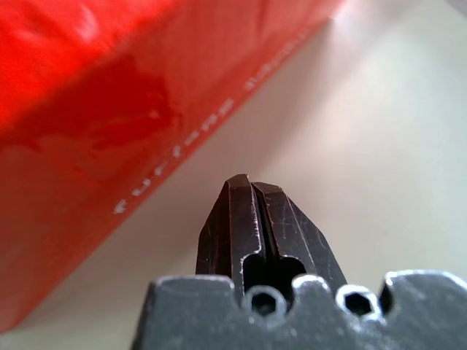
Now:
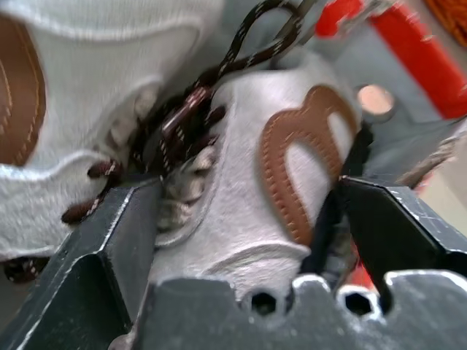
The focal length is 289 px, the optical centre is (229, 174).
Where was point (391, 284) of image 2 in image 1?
on the gripper
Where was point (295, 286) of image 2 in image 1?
on the gripper
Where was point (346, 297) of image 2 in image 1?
on the gripper
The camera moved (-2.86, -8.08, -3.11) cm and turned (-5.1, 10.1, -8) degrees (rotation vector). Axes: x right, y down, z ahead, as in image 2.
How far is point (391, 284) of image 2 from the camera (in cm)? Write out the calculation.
Same point in image 1: it moves with the camera, so can't triangulate
Depth by eye ~ 5.4 cm
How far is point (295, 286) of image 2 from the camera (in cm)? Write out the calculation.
Same point in image 1: it moves with the camera, so can't triangulate
Depth by eye ~ 5.8 cm
